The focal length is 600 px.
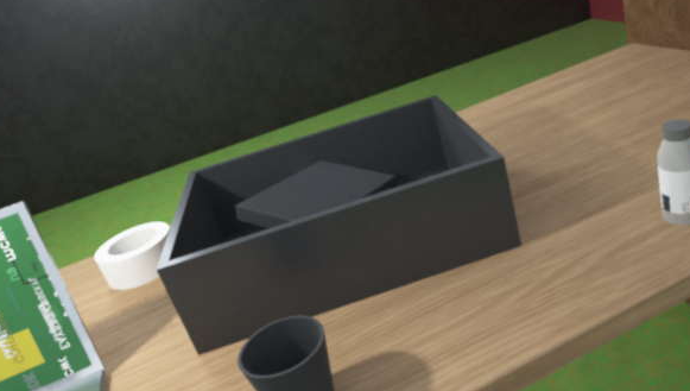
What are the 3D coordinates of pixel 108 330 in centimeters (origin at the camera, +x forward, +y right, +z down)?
(83.2, -31.0, 17.8)

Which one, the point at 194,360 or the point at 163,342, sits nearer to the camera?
the point at 194,360

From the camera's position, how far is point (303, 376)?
1.740 ft

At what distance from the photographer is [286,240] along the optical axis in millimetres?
676

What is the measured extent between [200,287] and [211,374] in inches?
3.77

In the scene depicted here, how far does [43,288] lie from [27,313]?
3.2 cm

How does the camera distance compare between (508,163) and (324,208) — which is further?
(508,163)

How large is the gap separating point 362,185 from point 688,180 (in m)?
0.40

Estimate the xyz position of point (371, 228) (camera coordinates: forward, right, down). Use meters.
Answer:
(0.682, 0.030, 0.037)

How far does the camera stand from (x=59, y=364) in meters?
0.72

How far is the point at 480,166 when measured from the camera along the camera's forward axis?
0.67 metres

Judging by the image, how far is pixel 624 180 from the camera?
779 mm

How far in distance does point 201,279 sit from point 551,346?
37.5cm

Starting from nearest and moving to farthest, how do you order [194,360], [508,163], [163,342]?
[194,360] → [163,342] → [508,163]

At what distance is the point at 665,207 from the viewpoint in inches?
26.11

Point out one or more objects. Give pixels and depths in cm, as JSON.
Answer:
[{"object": "bottle", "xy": [681, 175], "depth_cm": 62.9}, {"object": "box", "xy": [312, 193], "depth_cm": 80.3}]

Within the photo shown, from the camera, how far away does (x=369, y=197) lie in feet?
2.21

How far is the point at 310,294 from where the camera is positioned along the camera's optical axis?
2.315 feet
